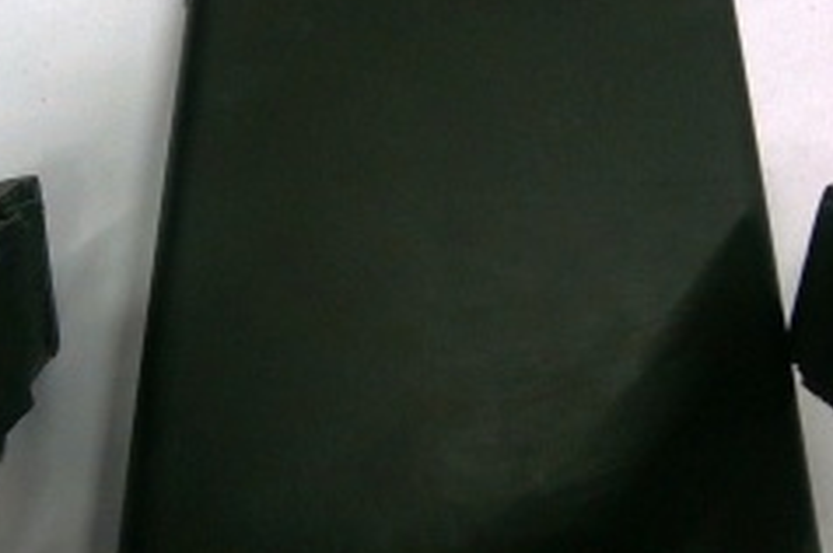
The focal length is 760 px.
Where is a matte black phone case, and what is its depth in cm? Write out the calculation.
Position in the image: (467, 271)
Edges: (169, 182), (761, 182)
Apparent span = 761 - 169 = 592 px
Real span ≈ 6.9 cm
Distance = focal length * real span / apparent span = 760 * 6.9 / 592 = 8.9 cm
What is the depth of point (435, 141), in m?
0.088
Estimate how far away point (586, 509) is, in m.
0.077
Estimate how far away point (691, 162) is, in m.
0.090
